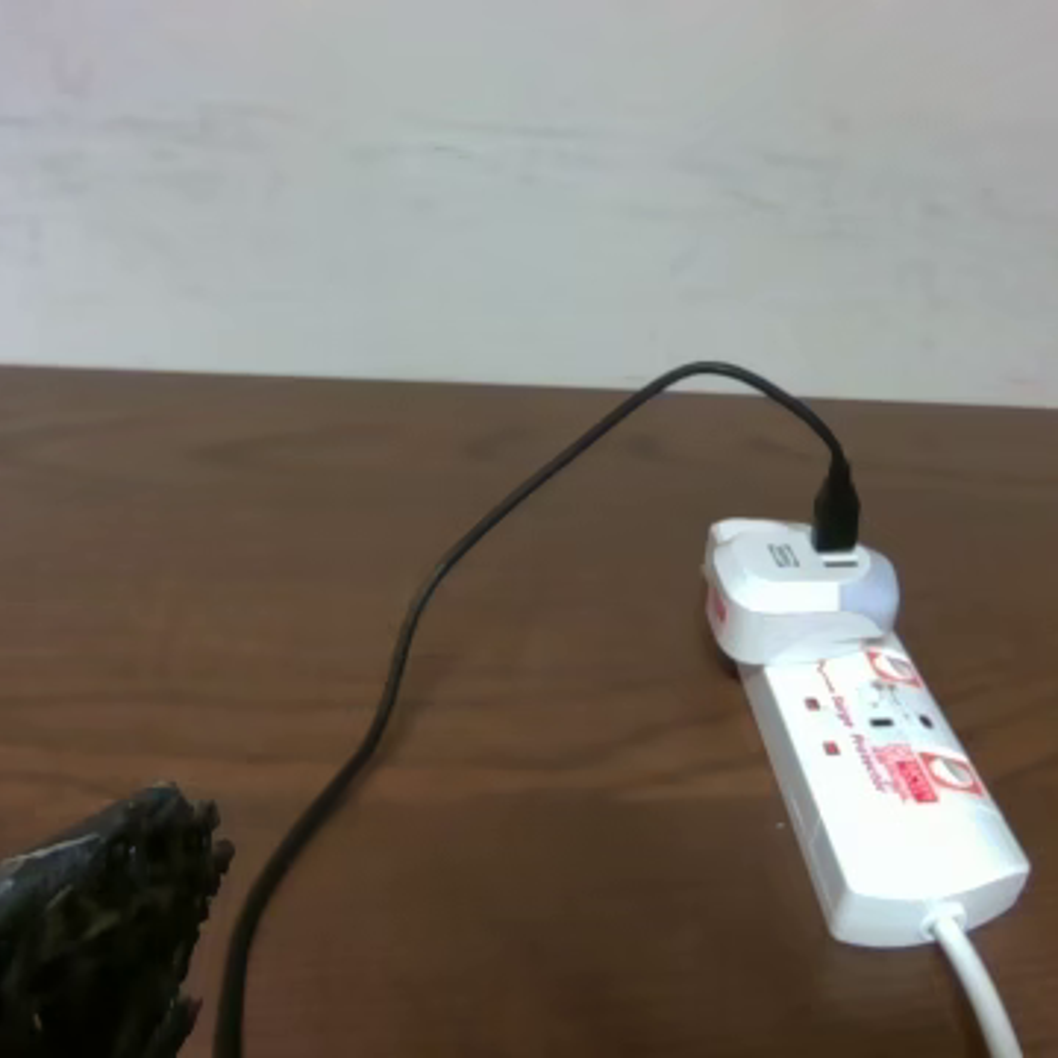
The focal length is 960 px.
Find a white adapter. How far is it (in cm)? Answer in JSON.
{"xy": [900, 833], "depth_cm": 28.7}
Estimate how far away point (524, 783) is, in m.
0.326
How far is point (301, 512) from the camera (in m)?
0.463
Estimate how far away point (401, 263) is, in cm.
57.1
